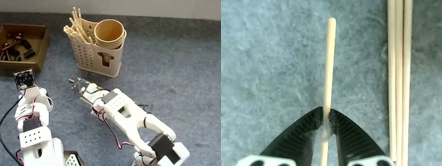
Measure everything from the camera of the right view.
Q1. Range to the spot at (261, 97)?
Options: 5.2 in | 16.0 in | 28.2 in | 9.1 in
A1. 5.2 in

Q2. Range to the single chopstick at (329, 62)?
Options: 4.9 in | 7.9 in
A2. 4.9 in

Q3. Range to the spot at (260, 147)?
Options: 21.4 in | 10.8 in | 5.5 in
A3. 5.5 in

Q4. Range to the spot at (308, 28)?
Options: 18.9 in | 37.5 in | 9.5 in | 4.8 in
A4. 4.8 in

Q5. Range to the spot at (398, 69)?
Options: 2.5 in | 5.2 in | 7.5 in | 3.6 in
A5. 5.2 in

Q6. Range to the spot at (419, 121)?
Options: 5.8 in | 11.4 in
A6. 5.8 in

